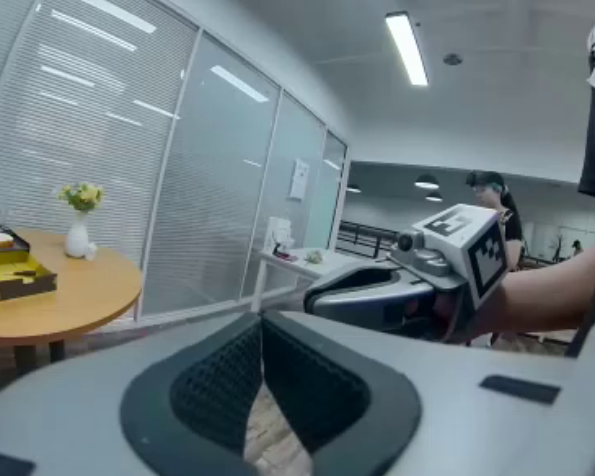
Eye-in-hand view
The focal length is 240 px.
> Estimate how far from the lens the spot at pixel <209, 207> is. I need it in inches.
Somewhere near 75.5 inches.
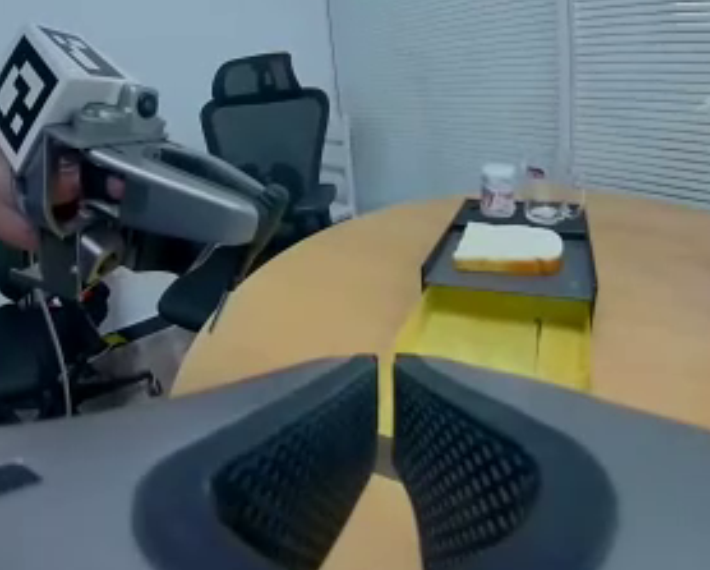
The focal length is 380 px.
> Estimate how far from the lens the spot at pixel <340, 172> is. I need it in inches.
Somewhere near 71.5 inches.
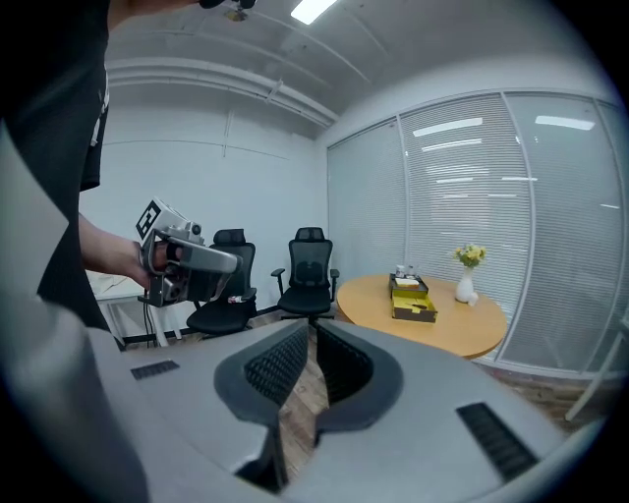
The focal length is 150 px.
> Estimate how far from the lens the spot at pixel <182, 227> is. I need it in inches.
Somewhere near 7.6 inches.
